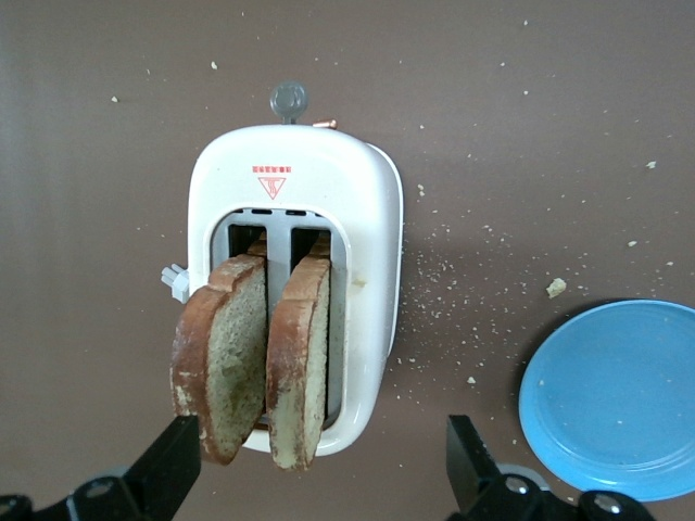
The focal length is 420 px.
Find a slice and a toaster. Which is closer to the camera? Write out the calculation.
Slice: pixel (218, 358), depth ≈ 21.5 cm
Toaster: pixel (290, 183), depth ≈ 24.9 cm
Compare the depths: 21.5 < 24.9
Answer: slice
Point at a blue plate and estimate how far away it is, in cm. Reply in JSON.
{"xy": [606, 396], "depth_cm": 39.8}
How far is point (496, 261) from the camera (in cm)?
39.7
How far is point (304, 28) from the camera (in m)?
0.39
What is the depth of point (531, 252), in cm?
39.0
